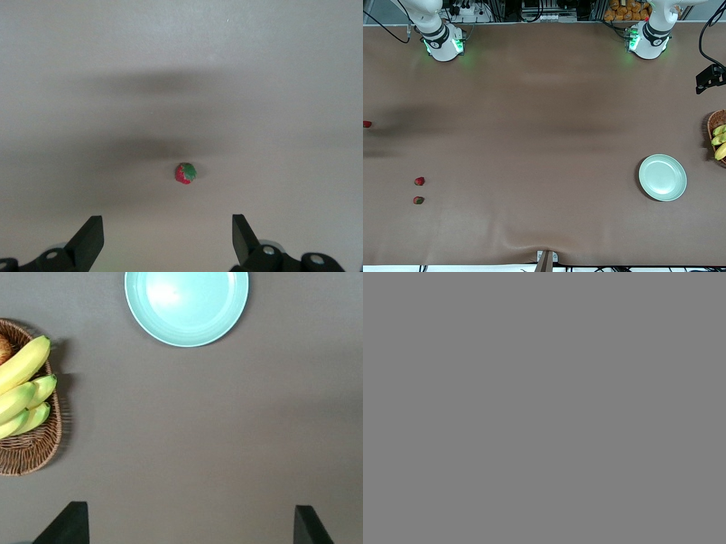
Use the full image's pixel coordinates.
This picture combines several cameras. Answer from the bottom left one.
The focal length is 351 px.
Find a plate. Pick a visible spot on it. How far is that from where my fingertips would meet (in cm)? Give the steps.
Where the fingertips would meet: pixel (192, 524), depth ≈ 16.4 cm
Plate: pixel (187, 282), depth ≈ 57.7 cm
Forward = object depth − fingertip depth = 57.7 − 16.4 = 41.3 cm
Right of the fingertips ≈ -3.4 cm
Down from the fingertips ≈ -24.4 cm
Distance = √(forward² + right² + down²) = √(41.3² + (-3.4)² + (-24.4)²) = 48.1 cm
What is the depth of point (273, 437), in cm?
63.6
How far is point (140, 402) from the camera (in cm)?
62.7
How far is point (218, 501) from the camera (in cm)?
66.4
